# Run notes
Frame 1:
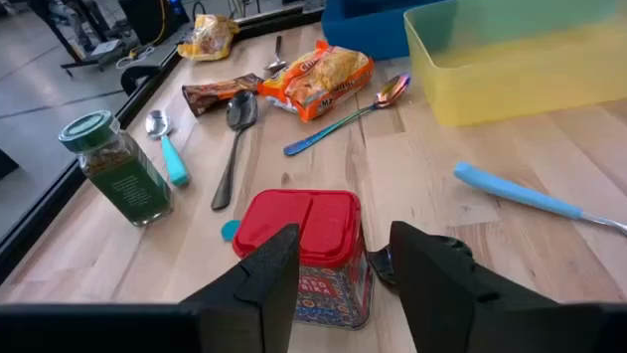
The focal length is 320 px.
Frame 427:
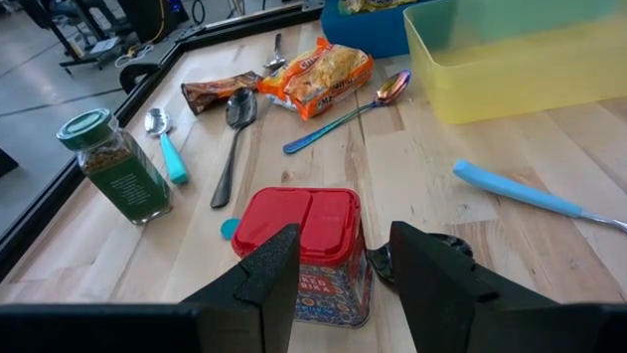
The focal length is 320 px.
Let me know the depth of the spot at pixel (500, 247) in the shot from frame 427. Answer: 216 millimetres
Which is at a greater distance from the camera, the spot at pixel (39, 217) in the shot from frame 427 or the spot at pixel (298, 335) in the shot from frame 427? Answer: The spot at pixel (39, 217) in the shot from frame 427
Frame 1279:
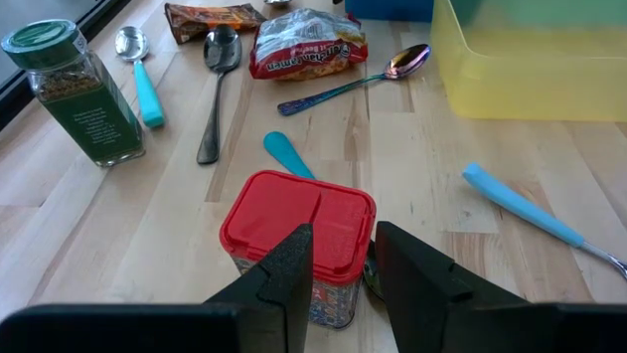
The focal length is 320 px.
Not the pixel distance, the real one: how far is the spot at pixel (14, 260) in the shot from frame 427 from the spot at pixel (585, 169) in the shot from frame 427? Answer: 526 millimetres
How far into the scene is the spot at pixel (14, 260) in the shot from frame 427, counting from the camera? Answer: 321 millimetres
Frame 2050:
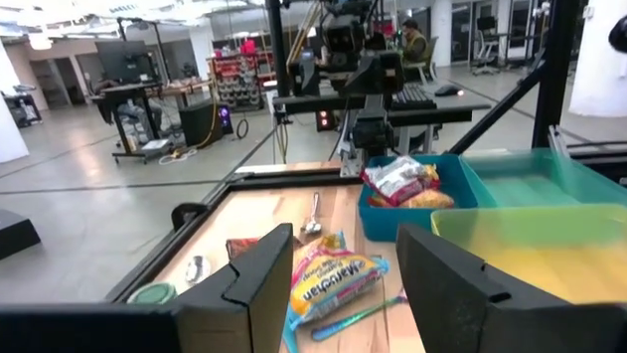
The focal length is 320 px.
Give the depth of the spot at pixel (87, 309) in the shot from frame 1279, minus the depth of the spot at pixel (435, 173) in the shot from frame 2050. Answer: -613 millimetres
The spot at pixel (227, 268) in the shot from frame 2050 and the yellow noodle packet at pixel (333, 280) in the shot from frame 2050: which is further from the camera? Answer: The yellow noodle packet at pixel (333, 280) in the shot from frame 2050
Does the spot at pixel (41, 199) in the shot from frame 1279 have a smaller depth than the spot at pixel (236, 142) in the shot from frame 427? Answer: Yes
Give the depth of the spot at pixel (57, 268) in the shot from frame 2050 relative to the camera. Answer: 2226 millimetres
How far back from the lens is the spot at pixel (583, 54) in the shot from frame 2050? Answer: 3882 millimetres
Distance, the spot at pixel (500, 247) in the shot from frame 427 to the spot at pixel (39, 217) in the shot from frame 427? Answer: 451 millimetres
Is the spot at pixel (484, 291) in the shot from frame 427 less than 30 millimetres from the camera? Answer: No
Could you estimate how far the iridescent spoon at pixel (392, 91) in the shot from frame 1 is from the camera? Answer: 373 millimetres
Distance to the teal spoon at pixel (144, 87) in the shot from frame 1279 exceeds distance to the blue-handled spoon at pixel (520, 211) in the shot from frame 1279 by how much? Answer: 107 millimetres
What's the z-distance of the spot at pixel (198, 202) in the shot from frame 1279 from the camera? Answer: 251 millimetres
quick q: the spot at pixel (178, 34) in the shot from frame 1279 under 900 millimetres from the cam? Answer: Yes
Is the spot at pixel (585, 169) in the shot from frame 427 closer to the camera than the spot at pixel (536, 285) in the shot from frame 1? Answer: No
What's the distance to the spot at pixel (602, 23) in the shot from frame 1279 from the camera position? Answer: 385 millimetres
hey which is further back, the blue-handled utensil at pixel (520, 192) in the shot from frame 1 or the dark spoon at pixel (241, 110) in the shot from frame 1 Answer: The dark spoon
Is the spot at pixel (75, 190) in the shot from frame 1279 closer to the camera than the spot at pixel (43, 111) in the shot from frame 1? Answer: Yes
